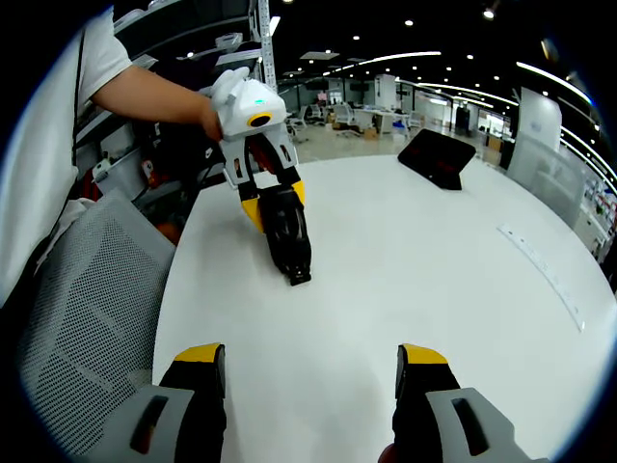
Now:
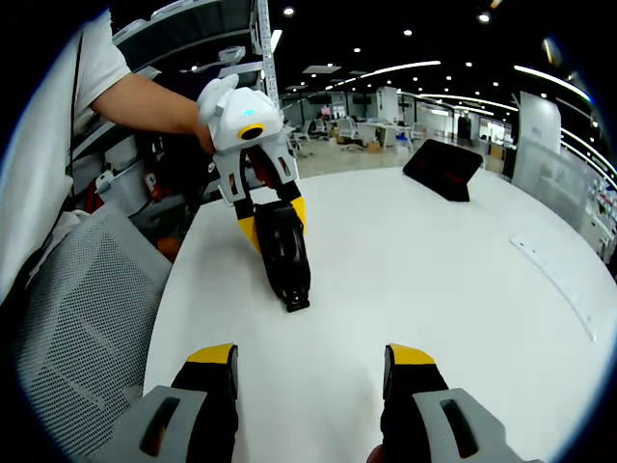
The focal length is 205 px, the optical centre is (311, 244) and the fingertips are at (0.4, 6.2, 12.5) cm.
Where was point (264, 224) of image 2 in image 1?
[269, 204]
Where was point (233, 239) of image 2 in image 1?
[235, 221]
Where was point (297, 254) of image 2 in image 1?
[299, 232]
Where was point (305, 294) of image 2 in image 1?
[306, 269]
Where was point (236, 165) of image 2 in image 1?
[241, 150]
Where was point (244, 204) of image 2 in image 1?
[248, 186]
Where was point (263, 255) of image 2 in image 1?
[267, 234]
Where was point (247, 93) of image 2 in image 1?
[256, 84]
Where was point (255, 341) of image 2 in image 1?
[257, 319]
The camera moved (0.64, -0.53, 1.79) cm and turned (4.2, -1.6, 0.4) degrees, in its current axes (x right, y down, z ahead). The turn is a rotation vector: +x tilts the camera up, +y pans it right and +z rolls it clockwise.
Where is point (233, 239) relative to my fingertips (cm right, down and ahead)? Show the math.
Same point in image 1: (235, 221)
Lens distortion: small
With the camera's turn undone = (235, 221) rotated by (-4.2, 1.6, -0.4) degrees = (242, 237)
Shift in x = 242 - 233 = 9 px, too small to triangulate
Estimated depth: about 32.7 cm
Right of the camera: about -13.0 cm
Down from the camera: about -0.9 cm
Offset = (right, down, depth) - fingertips = (-13.0, -0.9, 32.7) - (0.4, 6.2, 12.5) = (-13.4, -7.1, 20.2) cm
Would the fingertips close on that exact spot? no
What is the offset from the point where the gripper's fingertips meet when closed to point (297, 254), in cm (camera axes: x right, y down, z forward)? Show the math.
Same point in image 1: (299, 232)
Lens distortion: small
With the camera's turn undone = (299, 232) rotated by (-4.2, 1.6, -0.4) degrees = (305, 247)
Shift in x = 305 - 297 = 8 px, too small to triangulate
Estimated depth: about 19.3 cm
Right of the camera = (x - centre x) * depth / focal length = (297 - 311) * 19.3 / 205 = -1.3 cm
Down from the camera = (y - centre y) * depth / focal length = (254 - 244) * 19.3 / 205 = 0.9 cm
Offset = (right, down, depth) - fingertips = (-1.3, 0.9, 19.3) - (0.4, 6.2, 12.5) = (-1.7, -5.3, 6.8) cm
Would the fingertips close on that exact spot? no
